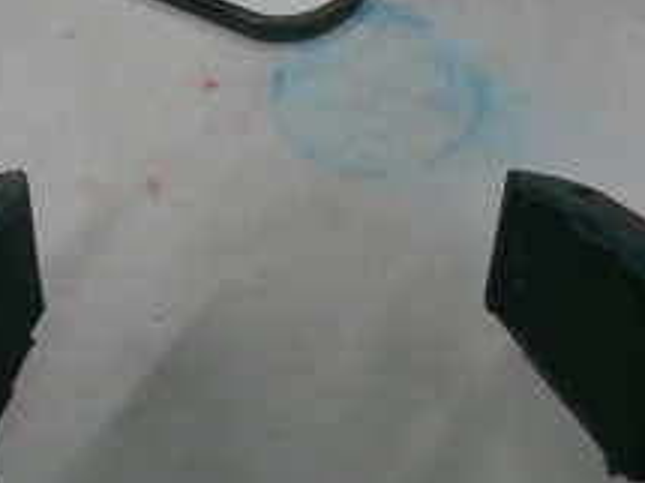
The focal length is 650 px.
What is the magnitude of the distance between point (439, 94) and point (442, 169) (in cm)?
1.9

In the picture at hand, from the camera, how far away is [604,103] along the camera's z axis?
0.142 metres

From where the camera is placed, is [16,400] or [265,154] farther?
[265,154]

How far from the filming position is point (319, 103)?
143 mm

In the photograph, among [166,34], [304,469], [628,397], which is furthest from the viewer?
[166,34]

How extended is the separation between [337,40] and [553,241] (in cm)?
8.1

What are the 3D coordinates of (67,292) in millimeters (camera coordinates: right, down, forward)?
(-50, 10, 122)

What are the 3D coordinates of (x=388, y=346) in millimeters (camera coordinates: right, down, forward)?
(11, 19, 117)

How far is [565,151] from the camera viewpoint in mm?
136

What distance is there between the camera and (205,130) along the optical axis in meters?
0.141

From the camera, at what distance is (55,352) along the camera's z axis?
11.7 centimetres

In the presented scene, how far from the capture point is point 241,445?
10.9 centimetres

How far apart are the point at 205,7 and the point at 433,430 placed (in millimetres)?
108

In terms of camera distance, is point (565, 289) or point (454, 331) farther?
point (454, 331)

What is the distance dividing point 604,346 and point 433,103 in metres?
0.073

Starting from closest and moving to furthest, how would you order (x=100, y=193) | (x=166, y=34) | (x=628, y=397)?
(x=628, y=397) < (x=100, y=193) < (x=166, y=34)

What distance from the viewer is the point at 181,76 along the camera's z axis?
148 millimetres

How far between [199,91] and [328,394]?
0.074m

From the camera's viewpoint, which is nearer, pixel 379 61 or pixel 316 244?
pixel 316 244

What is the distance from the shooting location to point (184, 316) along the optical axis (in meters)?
0.120

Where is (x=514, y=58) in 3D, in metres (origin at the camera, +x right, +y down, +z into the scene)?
(0.041, -0.039, 0.148)

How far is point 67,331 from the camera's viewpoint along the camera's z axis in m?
0.119
